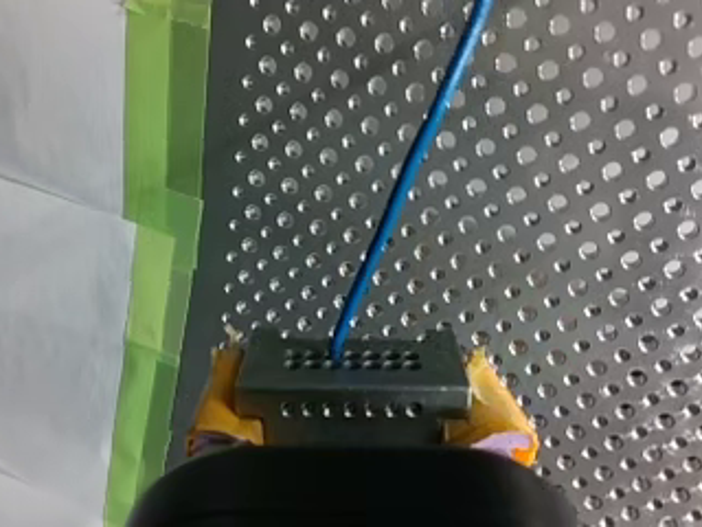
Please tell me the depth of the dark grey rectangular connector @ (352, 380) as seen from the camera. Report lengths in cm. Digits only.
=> 11.8
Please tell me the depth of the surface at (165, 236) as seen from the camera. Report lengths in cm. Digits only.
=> 39.7
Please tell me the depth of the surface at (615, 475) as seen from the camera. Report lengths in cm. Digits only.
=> 36.1
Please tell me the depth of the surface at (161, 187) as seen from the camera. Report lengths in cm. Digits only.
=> 38.9
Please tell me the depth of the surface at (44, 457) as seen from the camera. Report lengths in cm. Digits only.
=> 48.8
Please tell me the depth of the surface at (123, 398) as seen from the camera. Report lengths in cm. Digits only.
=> 44.3
